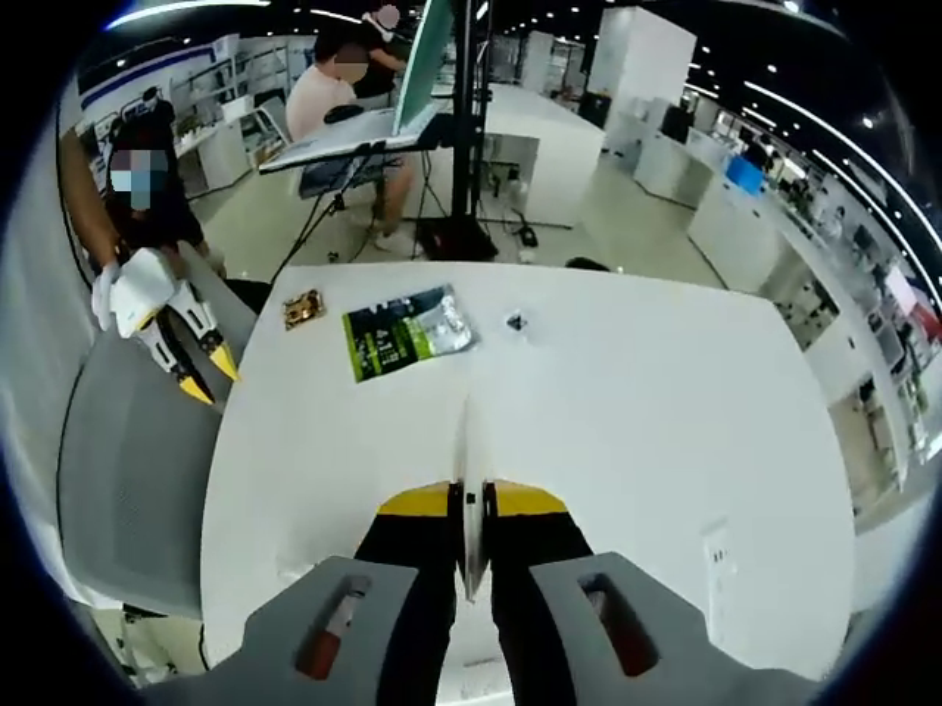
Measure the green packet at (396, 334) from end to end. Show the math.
Actual size ≈ 14.9 cm
Edge pixels: (349, 349), (460, 314)
Size in the image = sqrt((460 - 349)^2 + (349 - 314)^2) = 116 px
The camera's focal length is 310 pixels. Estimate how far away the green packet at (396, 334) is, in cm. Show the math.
Distance = focal length * actual size / size in the image = 310 * 14.9 / 116 = 39.8 cm
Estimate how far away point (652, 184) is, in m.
2.669
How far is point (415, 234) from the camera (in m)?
1.675
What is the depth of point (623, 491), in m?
0.279
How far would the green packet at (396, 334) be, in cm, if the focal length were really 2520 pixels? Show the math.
Distance = focal length * actual size / size in the image = 2520 * 14.9 / 116 = 323.7 cm
